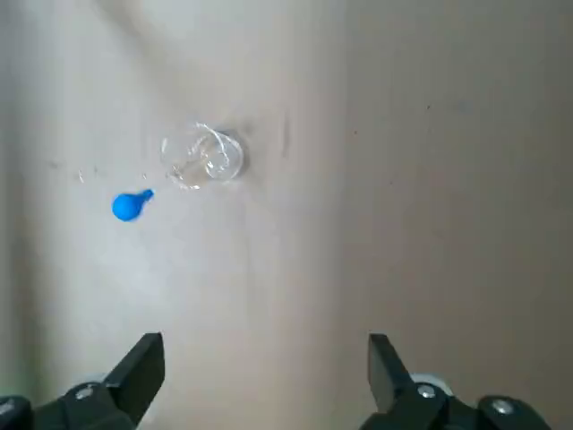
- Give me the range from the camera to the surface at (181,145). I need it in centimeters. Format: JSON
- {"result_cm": 60}
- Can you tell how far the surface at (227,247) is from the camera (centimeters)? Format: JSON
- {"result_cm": 61}
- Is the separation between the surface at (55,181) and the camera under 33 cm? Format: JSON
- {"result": false}
